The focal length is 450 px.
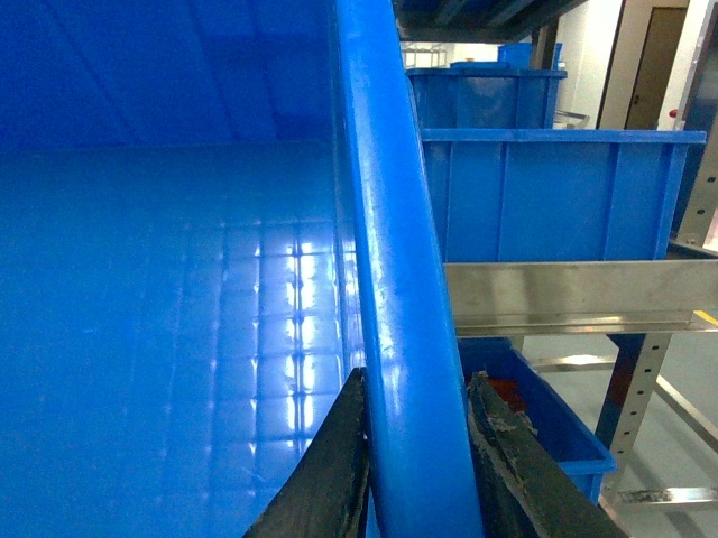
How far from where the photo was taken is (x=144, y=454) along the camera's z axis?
0.716ft

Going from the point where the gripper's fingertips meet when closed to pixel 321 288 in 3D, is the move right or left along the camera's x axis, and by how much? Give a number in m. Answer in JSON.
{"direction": "left", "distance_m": 0.034}

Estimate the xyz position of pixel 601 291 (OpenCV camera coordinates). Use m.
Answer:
(0.307, 0.018, 0.584)

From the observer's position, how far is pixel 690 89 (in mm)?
618

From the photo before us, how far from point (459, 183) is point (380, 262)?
449 mm

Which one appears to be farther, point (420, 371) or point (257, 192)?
point (257, 192)

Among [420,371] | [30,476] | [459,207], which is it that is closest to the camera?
[420,371]

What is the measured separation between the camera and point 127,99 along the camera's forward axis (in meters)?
0.248

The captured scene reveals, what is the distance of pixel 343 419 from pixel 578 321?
1.871ft

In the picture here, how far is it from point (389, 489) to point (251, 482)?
16.7 cm

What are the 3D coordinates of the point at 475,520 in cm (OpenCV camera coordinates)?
(1.7, 3.8, 7.0)

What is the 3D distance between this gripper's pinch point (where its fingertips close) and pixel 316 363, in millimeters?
143

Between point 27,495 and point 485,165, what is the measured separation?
48.7cm

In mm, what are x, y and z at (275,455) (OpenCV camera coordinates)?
(-44, 87, 219)

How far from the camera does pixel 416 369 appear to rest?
80mm

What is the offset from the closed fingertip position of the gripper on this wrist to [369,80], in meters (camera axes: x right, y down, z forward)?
(-0.008, -0.069, 0.003)

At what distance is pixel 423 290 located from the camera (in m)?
0.087

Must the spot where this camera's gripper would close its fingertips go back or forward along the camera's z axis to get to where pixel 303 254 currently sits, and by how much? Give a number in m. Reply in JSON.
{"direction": "forward", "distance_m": 0.162}

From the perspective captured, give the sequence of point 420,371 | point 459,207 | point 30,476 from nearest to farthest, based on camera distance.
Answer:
point 420,371 < point 30,476 < point 459,207

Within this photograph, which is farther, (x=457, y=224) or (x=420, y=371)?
(x=457, y=224)

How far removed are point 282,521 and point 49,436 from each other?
0.218 m

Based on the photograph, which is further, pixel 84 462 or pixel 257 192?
pixel 257 192

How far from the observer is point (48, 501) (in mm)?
202

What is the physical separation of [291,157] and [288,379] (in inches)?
5.48

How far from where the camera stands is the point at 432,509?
0.069m

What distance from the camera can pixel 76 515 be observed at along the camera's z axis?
0.202 meters

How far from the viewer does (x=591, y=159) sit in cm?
53.2
